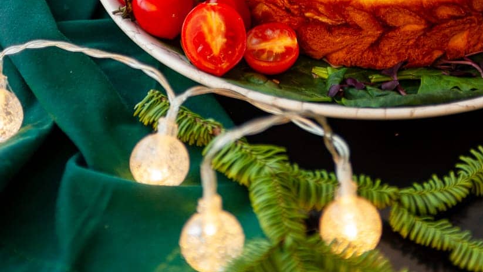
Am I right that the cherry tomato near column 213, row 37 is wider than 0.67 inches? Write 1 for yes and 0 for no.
1
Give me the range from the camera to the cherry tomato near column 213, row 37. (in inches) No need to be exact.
31
